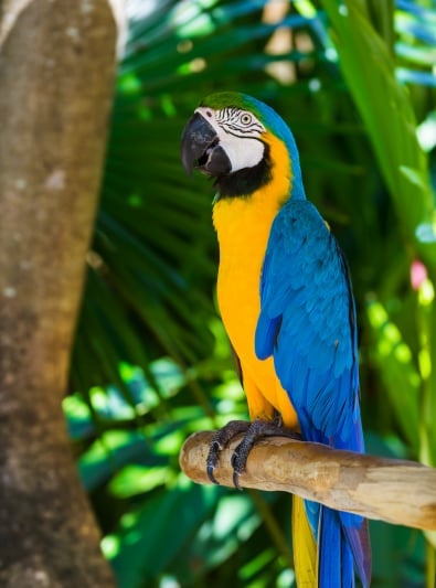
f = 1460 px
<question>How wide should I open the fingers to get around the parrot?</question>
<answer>Somewhere near 0.5 feet.</answer>
